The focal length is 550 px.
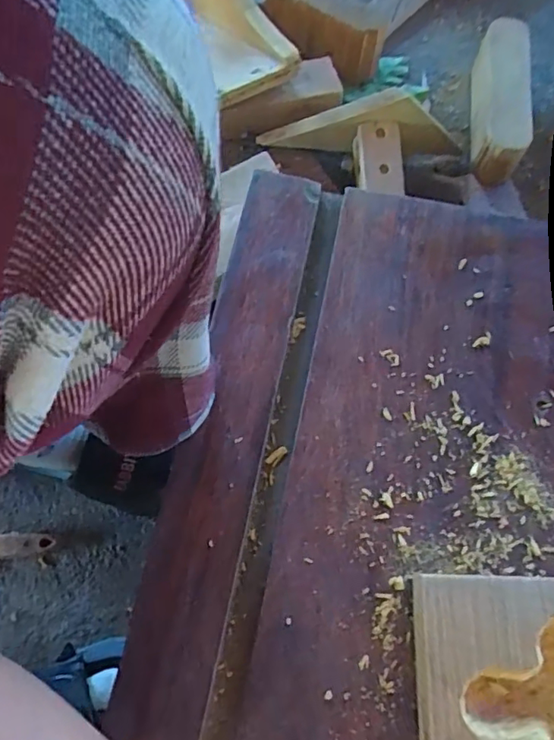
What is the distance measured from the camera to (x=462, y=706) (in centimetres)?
29.0

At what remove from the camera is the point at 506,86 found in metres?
0.604

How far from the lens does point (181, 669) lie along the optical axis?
0.313 meters

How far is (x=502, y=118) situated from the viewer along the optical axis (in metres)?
0.586

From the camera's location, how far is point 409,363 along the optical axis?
0.374 metres

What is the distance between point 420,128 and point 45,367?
56.7 cm

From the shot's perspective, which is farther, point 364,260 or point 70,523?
point 70,523

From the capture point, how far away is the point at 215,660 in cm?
31.5

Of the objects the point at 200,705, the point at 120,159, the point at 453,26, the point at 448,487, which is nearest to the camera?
the point at 120,159

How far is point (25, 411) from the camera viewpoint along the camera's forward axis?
0.132m

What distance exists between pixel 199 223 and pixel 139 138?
3.2 centimetres

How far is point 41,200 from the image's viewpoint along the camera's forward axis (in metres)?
0.095

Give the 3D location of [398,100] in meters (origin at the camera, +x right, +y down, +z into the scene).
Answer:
(0.121, -0.267, 0.543)

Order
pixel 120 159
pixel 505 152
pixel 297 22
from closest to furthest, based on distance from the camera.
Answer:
pixel 120 159
pixel 505 152
pixel 297 22

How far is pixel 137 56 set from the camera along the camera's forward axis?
10.0 cm

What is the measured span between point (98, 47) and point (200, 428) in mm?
275

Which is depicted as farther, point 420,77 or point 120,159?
point 420,77

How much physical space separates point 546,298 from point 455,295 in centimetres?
6.5

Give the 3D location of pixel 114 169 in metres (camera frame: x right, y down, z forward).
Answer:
(-0.030, -0.037, 0.101)

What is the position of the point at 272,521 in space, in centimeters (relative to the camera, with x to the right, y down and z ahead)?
(-0.3, 9.5, 34.5)

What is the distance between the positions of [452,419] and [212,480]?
6.36 inches

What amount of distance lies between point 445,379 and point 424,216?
0.130 m

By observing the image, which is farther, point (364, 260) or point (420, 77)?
point (420, 77)
